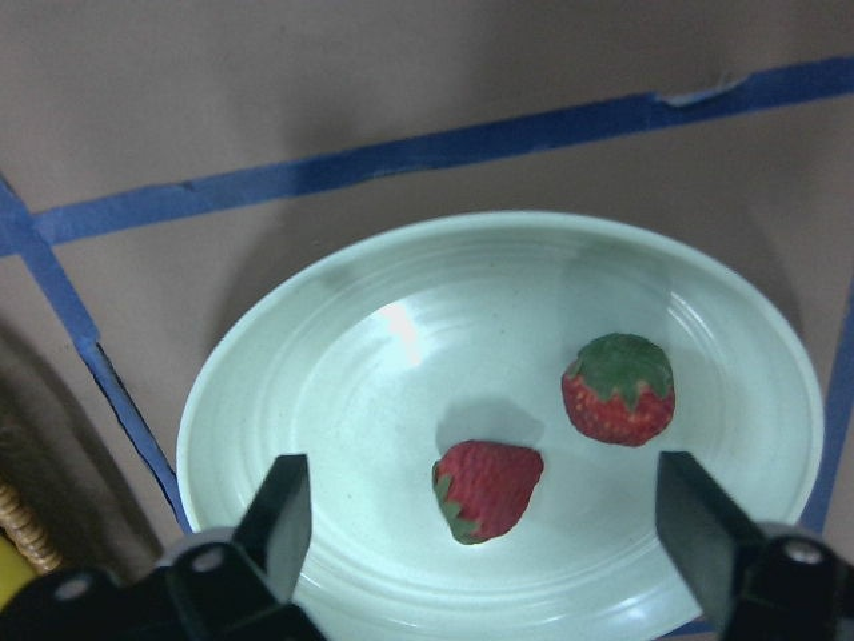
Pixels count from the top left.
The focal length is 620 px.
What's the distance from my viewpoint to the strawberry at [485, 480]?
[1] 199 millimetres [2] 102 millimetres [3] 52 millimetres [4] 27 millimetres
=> 1
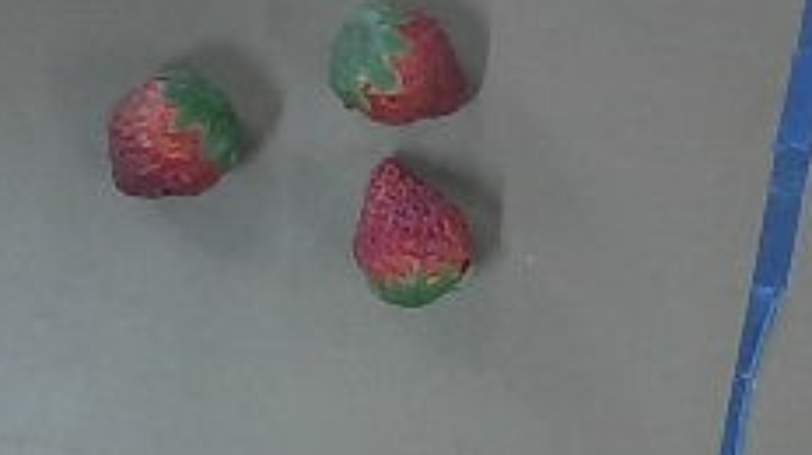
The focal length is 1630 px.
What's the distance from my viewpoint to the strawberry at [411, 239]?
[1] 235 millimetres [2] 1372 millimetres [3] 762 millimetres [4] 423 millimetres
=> 4
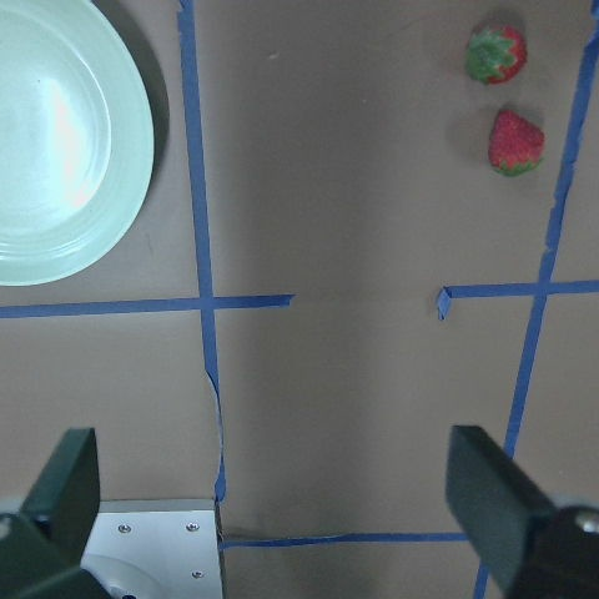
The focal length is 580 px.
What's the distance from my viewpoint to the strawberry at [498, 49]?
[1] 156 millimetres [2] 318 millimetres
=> 2
